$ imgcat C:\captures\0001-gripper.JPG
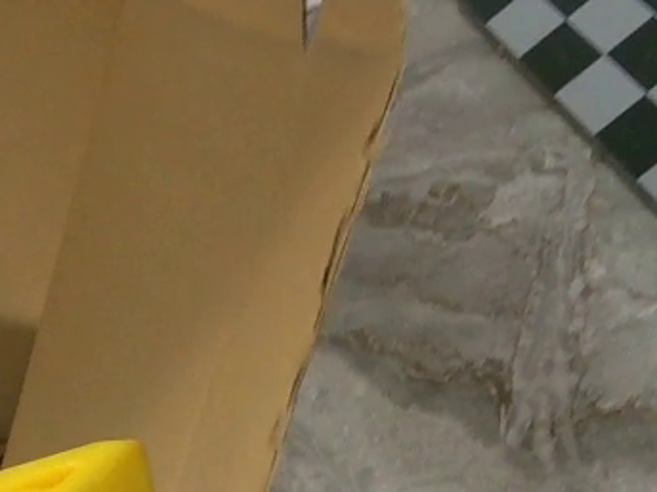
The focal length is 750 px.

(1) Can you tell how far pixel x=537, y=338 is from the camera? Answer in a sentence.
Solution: The camera is 0.451 metres from pixel x=537, y=338.
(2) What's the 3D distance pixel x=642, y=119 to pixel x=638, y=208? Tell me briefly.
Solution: Close to 0.058 metres.
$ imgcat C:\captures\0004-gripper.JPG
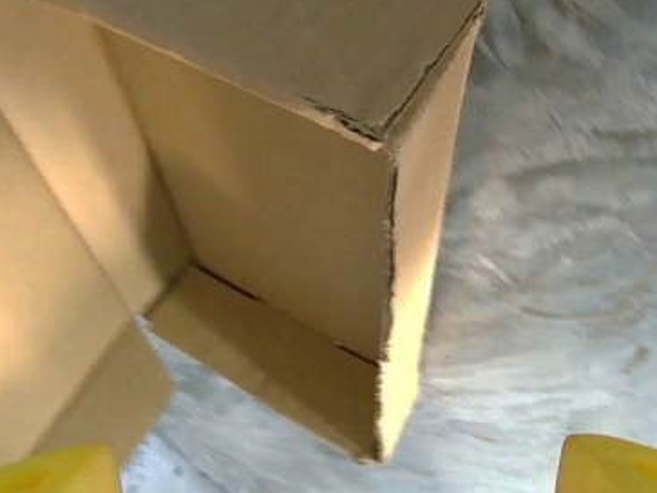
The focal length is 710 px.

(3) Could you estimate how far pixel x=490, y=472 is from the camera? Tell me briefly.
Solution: Depth: 0.436 metres.
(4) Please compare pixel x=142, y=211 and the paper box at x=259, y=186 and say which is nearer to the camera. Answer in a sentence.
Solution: It's the paper box at x=259, y=186.
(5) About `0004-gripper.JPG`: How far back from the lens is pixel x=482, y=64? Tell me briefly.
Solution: Close to 0.230 metres.
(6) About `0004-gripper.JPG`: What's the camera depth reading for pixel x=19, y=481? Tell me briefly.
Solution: 0.082 metres, roughly.
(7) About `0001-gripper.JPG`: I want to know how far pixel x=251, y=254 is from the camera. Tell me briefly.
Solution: About 0.235 metres.
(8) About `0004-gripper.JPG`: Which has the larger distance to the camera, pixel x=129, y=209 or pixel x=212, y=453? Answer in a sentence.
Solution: I think pixel x=212, y=453.
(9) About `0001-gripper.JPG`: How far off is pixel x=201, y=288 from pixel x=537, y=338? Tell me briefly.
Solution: 0.261 metres or so.
